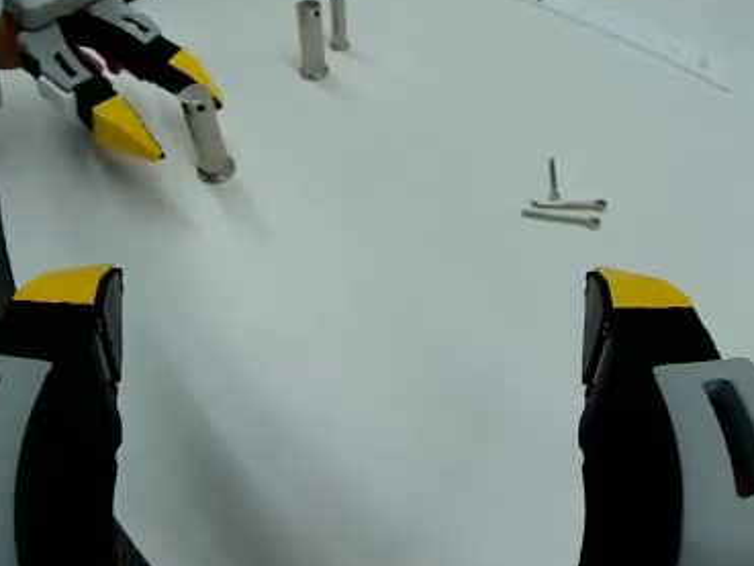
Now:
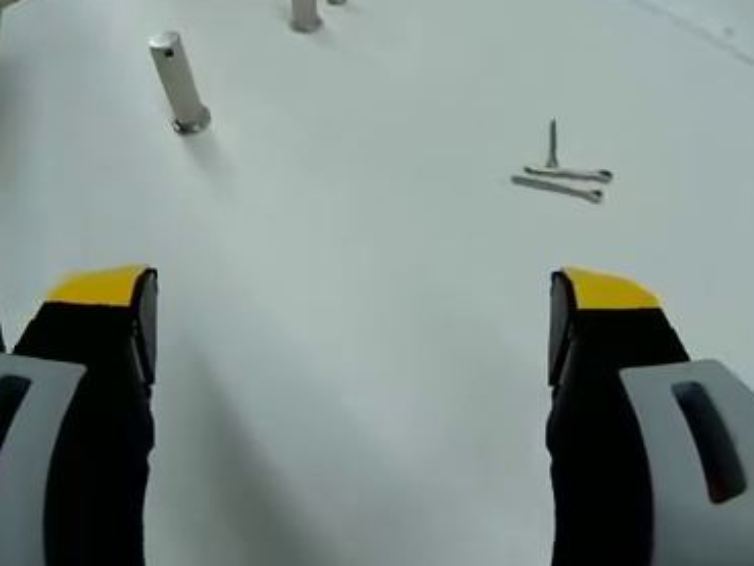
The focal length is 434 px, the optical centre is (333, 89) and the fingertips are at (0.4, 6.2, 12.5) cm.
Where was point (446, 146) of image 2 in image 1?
[458, 186]
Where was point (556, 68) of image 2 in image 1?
[549, 107]
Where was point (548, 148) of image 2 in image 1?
[549, 183]
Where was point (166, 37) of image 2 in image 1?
[198, 93]
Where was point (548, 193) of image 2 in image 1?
[552, 224]
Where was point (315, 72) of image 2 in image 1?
[327, 119]
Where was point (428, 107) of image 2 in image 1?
[437, 150]
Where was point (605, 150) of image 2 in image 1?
[600, 179]
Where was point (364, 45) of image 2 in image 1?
[370, 91]
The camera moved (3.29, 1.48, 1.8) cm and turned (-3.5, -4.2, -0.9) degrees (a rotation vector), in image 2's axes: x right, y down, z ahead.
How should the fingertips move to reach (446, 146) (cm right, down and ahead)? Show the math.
Same point in image 1: (458, 186)
Lens distortion: too large to triangulate
Estimated depth ≈ 23.6 cm
Right of the camera ≈ 6.3 cm
Down from the camera ≈ 3.2 cm
Offset = (right, down, depth) - fingertips = (6.3, 3.2, 23.6) - (0.4, 6.2, 12.5) = (5.9, -3.0, 11.1) cm
Between the fingers? no
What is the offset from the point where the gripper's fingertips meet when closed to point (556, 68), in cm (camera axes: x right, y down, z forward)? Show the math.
Same point in image 1: (549, 107)
Lens distortion: large, but it has little effect on this depth
Corrected for the turn = (549, 107) rotated by (3.5, 4.2, 0.9) degrees = (590, 84)
Shift in x = 590 - 556 = 34 px
Pixels from centre = 590 - 333 = 257 px
Depth = (focal length * move right - pixels from centre * move ahead) / shift = (434 * 3.29 - 257 * 1.8) / 34 = (1427.86 - 462.6) / 34 = 965.26 / 34 = 28.4 cm
Right of the camera ≈ 16.1 cm
Down from the camera ≈ -1.5 cm
Offset = (right, down, depth) - fingertips = (16.1, -1.5, 28.4) - (0.4, 6.2, 12.5) = (15.7, -7.7, 15.9) cm
Between the fingers? no
